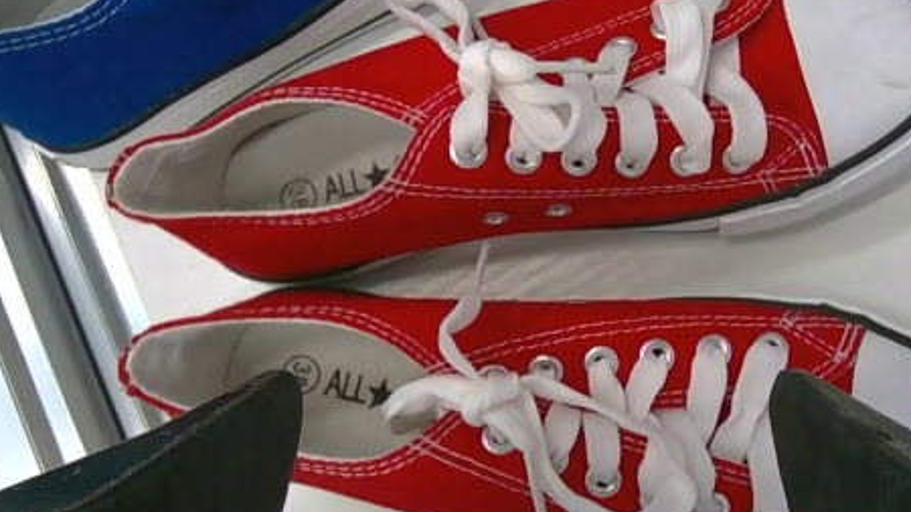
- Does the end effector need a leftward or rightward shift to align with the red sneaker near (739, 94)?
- right
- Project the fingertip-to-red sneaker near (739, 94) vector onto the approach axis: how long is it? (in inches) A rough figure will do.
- around 4 inches
